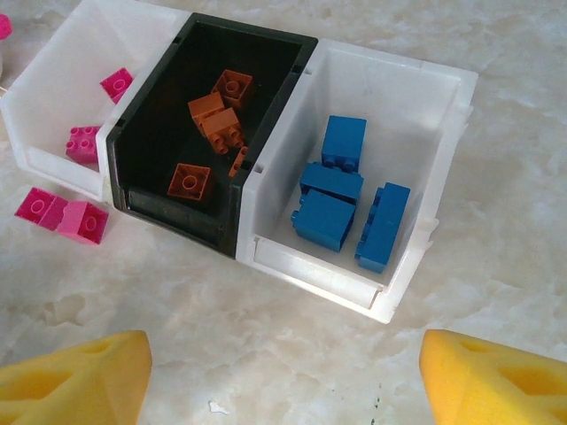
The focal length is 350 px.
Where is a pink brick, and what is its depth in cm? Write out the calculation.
Location: (42, 207)
Endpoints: (35, 223), (48, 192)
Size in pixels = sqrt((48 - 35)**2 + (223 - 192)**2) = 34 px
Real size ~ 3.1 cm
Distance = focal length * real size / size in pixels = 350 * 3.1 / 34 = 31.9 cm
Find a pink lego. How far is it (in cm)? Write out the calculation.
Location: (83, 223)
Endpoints: (76, 241), (90, 204)
Size in pixels = sqrt((90 - 76)**2 + (241 - 204)**2) = 40 px
Real size ~ 3.6 cm
Distance = focal length * real size / size in pixels = 350 * 3.6 / 40 = 31.5 cm
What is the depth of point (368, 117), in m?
0.32
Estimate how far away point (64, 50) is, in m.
0.33
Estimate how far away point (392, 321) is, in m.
0.26
